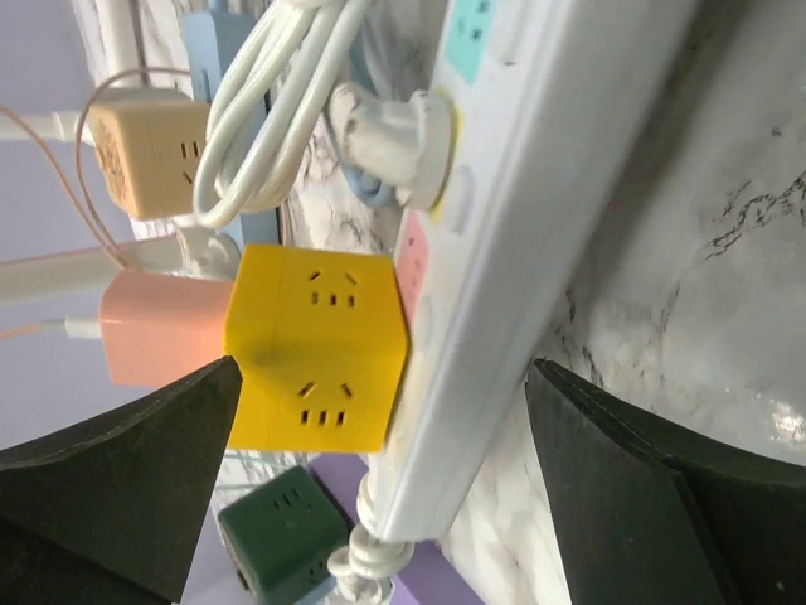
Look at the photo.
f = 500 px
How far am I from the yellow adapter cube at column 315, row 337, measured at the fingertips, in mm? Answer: Around 24 millimeters
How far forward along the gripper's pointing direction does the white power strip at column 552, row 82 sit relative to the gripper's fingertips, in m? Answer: Around 0.009 meters
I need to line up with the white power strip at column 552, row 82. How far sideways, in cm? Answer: Right: 3.3 centimeters
